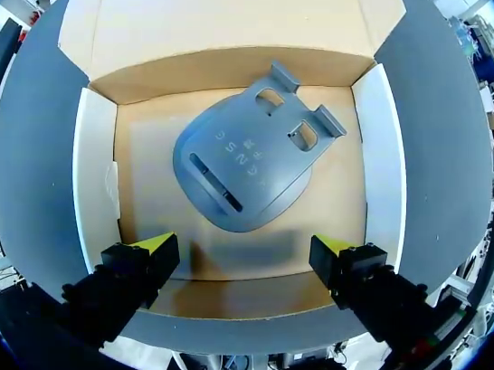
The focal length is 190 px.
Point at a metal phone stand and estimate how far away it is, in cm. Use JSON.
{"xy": [248, 159], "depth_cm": 10.0}
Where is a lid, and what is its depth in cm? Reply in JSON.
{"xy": [226, 10], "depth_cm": 7.5}
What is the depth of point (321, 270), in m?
0.084
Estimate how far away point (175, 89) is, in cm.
11.5
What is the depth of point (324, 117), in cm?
9.2
